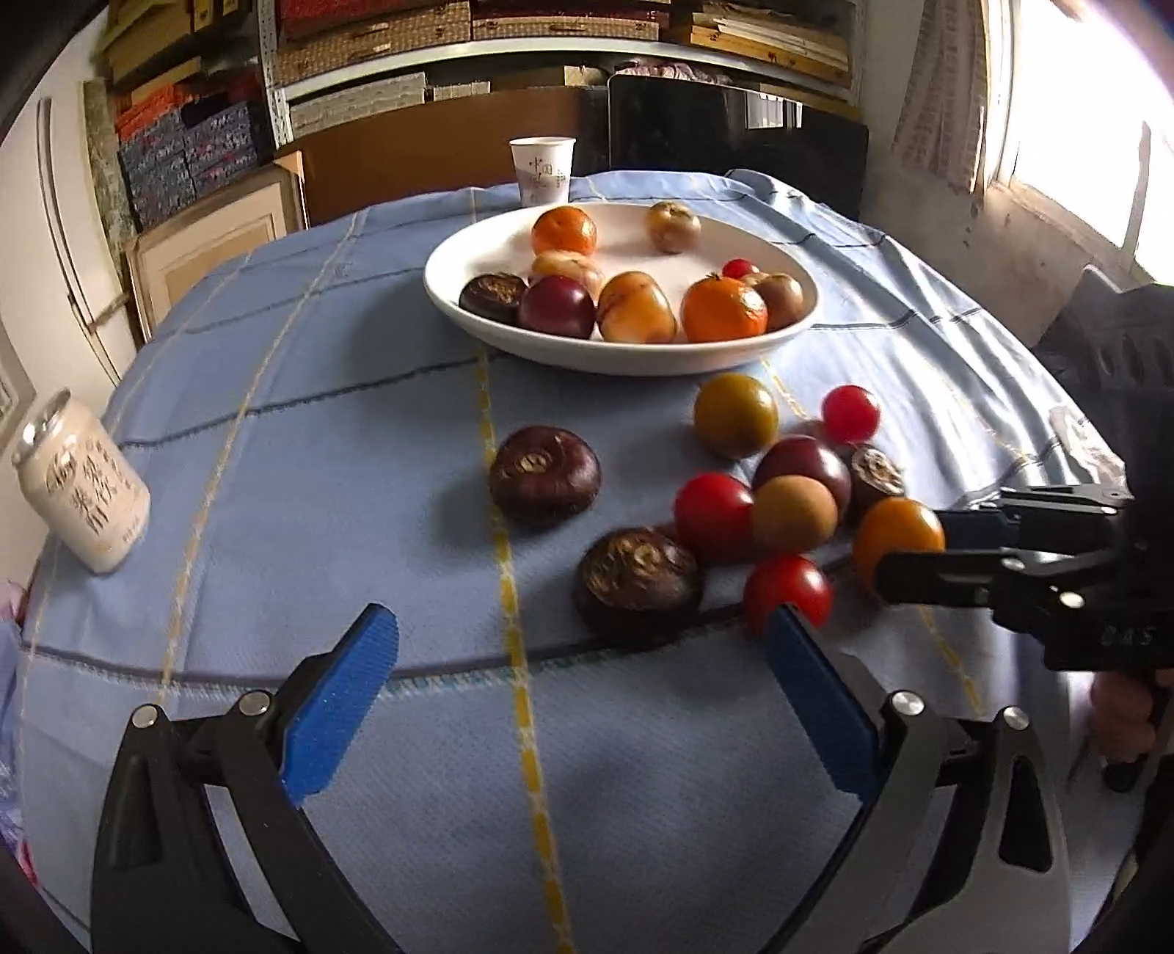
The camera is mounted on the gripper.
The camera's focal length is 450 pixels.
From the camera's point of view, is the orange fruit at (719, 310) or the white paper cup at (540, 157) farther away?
The white paper cup
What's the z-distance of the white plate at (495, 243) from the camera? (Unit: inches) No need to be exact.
12 inches
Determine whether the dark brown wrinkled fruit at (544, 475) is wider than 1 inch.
Yes
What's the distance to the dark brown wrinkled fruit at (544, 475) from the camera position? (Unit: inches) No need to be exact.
6 inches
